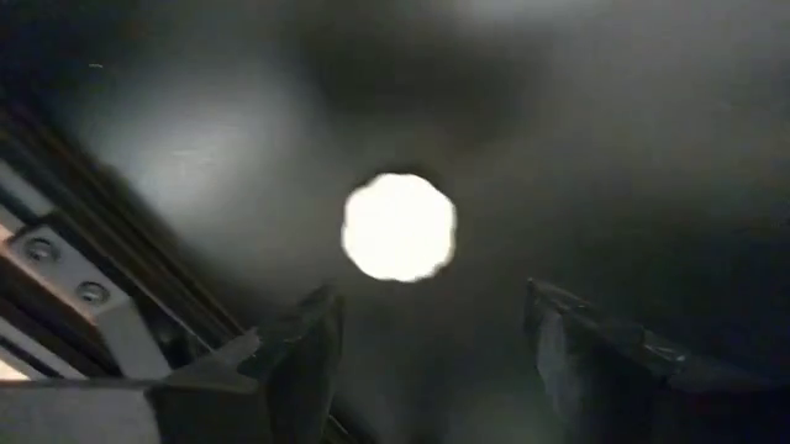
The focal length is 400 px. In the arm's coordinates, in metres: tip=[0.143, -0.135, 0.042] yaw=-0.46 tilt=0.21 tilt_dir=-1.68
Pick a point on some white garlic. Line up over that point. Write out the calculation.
White garlic: at (398, 228)
Spot straight below the gripper: (417, 217)
Offset right in the picture ≈ -0.007 m
Offset up in the picture ≈ -0.004 m
Picture right, in the arm's axes = (cos(yaw), sin(yaw)) = (cos(-0.46), sin(-0.46)) = (0.896, -0.444)
Picture up, in the arm's axes = (-sin(yaw), cos(yaw)) = (0.444, 0.896)
Move = offset right * picture right + offset up * picture up = -0.007 * (0.896, -0.444) + (-0.004) * (0.444, 0.896) = (-0.008, 0.000) m
Target = tip + move = (0.143, -0.135) + (-0.008, 0.000) = (0.135, -0.135) m
Distance to move = sqrt((-0.008)^2 + 0.000^2) = 0.008 m
Already lined up (within 0.02 m)? 0.008 < 0.02, so yes
